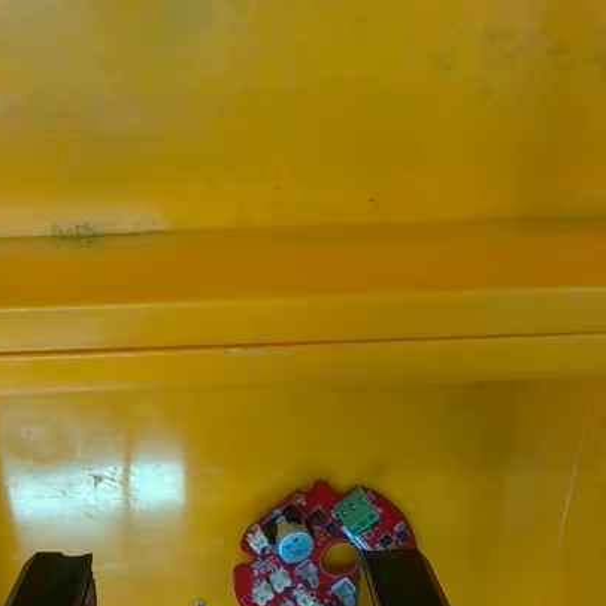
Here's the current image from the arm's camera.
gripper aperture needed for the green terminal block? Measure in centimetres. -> 1.7
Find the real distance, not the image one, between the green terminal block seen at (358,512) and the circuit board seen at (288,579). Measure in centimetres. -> 4.7
